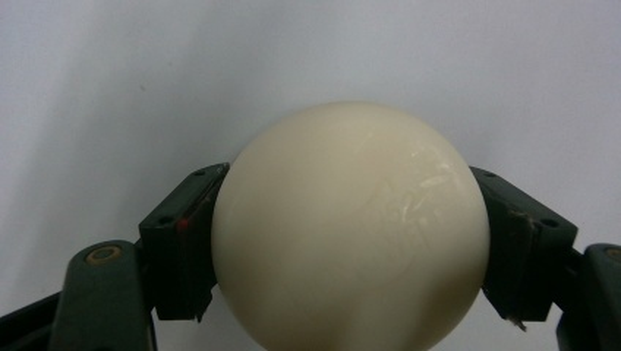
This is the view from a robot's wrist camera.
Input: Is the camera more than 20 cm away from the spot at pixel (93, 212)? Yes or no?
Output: no
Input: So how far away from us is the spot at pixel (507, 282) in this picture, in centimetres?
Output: 7.2 cm
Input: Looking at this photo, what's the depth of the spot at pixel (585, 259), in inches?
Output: 2.5 in
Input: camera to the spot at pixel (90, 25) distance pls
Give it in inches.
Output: 4.1 in
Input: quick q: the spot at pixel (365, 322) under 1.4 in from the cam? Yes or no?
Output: no
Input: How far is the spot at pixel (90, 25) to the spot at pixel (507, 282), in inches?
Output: 5.6 in
